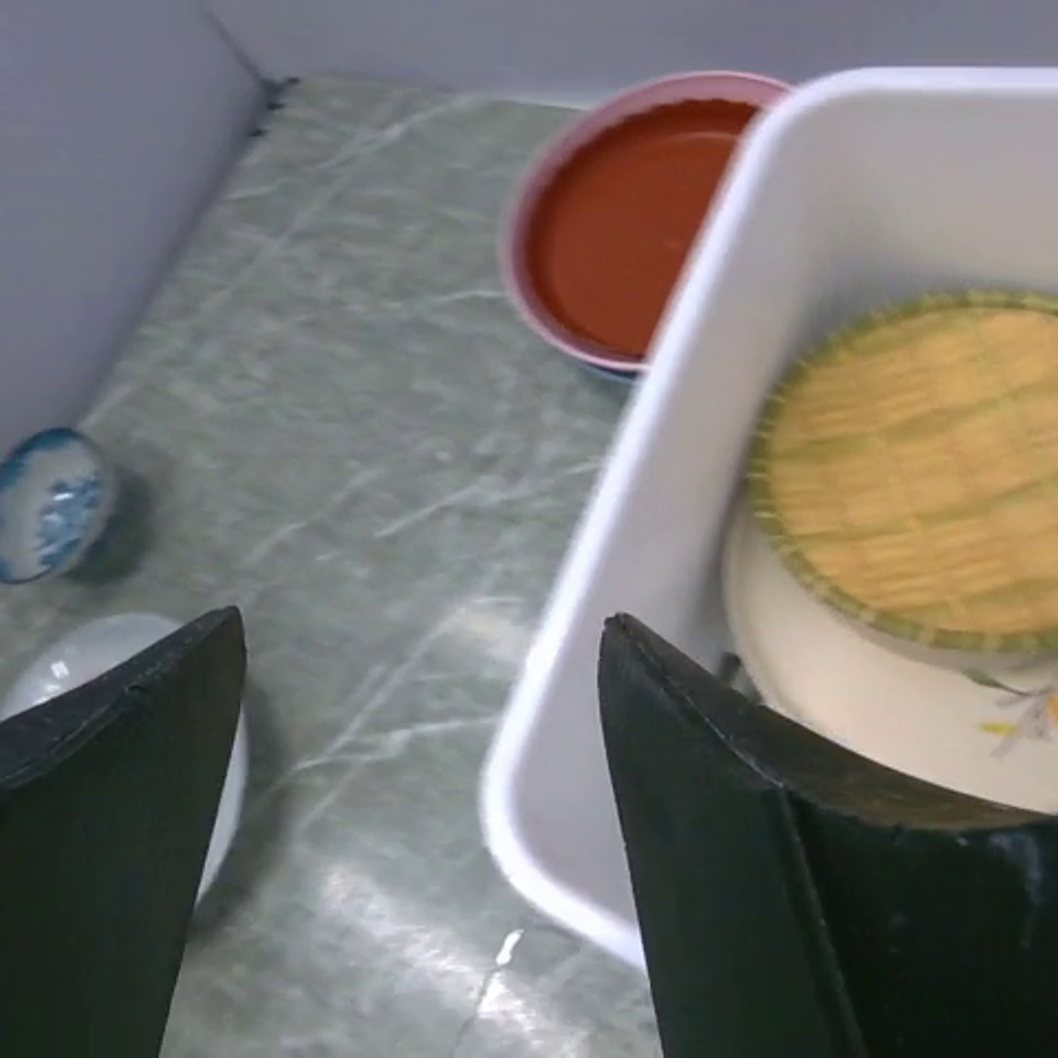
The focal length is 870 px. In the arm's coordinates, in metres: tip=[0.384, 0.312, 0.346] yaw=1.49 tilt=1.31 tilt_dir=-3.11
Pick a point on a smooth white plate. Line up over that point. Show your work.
Smooth white plate: pixel (1034, 737)
Going straight down, the gripper lands at: (707, 807)
Error right in the picture ≈ 0.135 m
Error up in the picture ≈ 0.015 m
Picture right, in the arm's axes = (cos(yaw), sin(yaw)) = (cos(1.49), sin(1.49)) = (0.081, 0.997)
Picture up, in the arm's axes = (-sin(yaw), cos(yaw)) = (-0.997, 0.081)
Move = error right · picture right + error up · picture up = 0.135 · (0.081, 0.997) + 0.015 · (-0.997, 0.081) = (-0.004, 0.136) m
New position = tip + move = (0.384, 0.312) + (-0.004, 0.136) = (0.380, 0.448) m
Length of the move = √((-0.004)² + 0.136²) = 0.136 m
Lined up before the move (within 0.02 m)? 0.136 ≥ 0.02, so no
